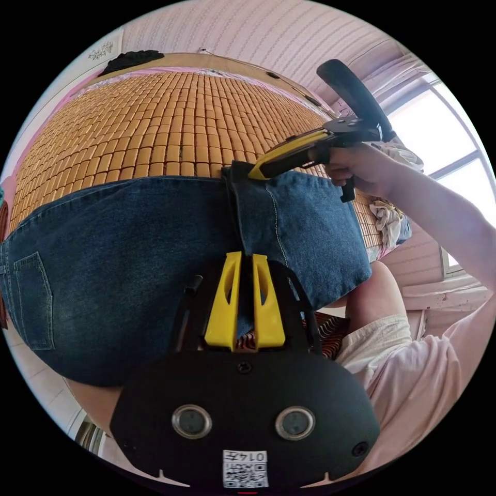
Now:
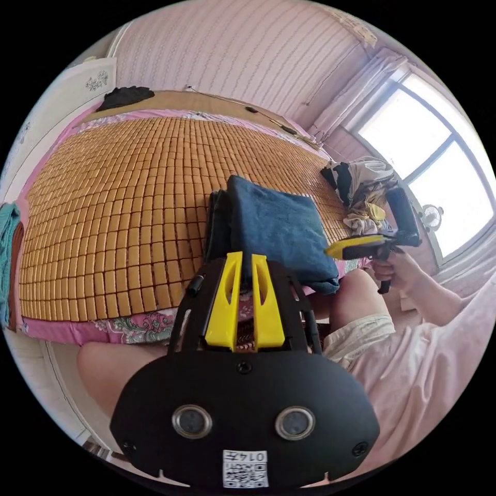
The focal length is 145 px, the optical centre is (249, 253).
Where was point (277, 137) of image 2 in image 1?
[302, 105]
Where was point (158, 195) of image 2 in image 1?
[160, 146]
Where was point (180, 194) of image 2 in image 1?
[188, 145]
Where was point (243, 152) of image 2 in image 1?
[267, 111]
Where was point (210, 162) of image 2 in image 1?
[229, 115]
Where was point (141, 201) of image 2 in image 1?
[136, 153]
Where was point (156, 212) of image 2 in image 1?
[154, 167]
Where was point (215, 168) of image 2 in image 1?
[234, 121]
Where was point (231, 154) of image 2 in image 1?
[254, 111]
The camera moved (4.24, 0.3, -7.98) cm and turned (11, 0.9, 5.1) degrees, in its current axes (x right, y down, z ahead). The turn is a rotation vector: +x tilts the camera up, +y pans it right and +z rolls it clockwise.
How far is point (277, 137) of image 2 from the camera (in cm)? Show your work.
Same point in image 1: (302, 105)
Lens distortion: too large to triangulate
Depth by eye ≈ 83.2 cm
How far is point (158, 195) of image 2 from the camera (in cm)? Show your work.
Same point in image 1: (160, 146)
Lens distortion: too large to triangulate
Depth by eye ≈ 30.1 cm
